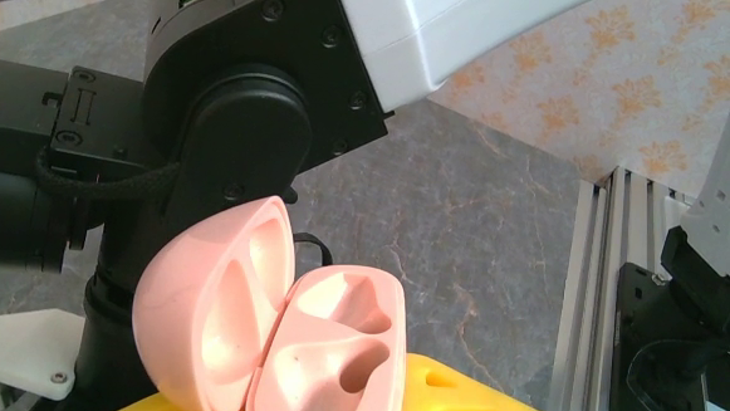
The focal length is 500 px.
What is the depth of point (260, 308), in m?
0.076
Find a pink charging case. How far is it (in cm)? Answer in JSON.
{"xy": [331, 402], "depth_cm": 7.1}
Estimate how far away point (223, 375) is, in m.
0.066
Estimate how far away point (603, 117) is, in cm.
65.8
